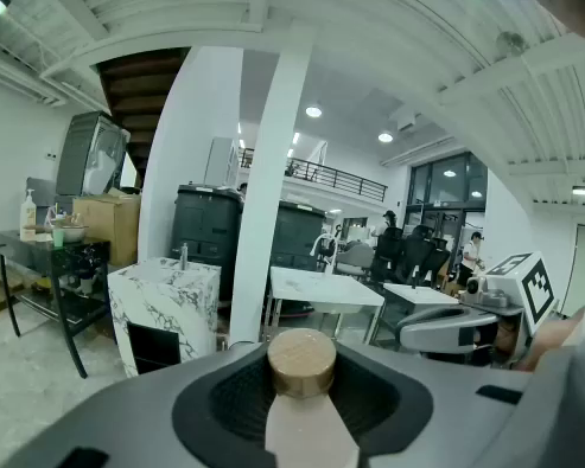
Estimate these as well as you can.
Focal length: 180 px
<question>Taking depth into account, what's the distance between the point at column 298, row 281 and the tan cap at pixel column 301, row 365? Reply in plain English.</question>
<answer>~1125 mm</answer>
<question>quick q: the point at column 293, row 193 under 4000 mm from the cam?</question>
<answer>no</answer>
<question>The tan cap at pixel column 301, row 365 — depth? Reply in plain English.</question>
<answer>Its depth is about 81 mm.</answer>
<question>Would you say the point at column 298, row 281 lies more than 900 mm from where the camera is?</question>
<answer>yes</answer>
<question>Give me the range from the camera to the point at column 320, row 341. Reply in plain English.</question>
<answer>It's about 92 mm away.</answer>
